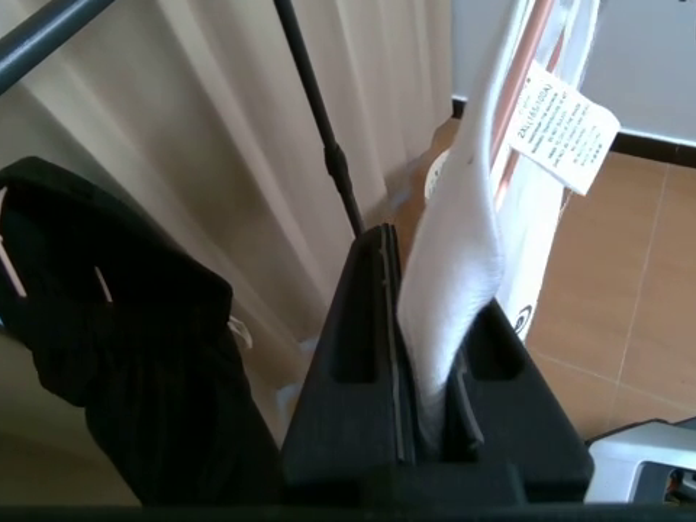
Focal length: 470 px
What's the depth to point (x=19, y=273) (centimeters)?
34.3 cm
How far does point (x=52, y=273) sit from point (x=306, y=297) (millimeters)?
955 mm
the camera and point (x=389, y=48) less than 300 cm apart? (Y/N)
Y
